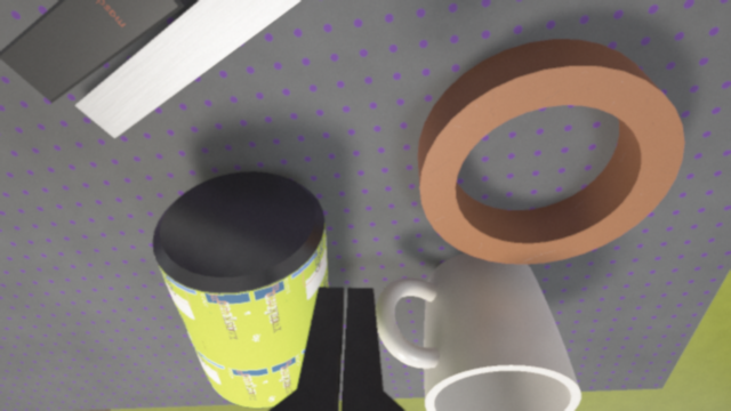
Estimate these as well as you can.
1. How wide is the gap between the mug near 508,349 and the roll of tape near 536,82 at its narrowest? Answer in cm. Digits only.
1.4
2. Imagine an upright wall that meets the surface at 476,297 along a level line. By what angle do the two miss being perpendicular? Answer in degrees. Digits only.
86
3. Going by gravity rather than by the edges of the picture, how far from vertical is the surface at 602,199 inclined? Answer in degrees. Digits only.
0
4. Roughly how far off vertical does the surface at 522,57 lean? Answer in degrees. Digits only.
0
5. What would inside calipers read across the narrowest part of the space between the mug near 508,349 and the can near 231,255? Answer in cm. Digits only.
2.5
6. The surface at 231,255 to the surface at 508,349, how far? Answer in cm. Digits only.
13.1
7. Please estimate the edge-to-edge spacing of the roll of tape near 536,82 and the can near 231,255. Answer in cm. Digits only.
4.4
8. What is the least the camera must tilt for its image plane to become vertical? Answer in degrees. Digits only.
48
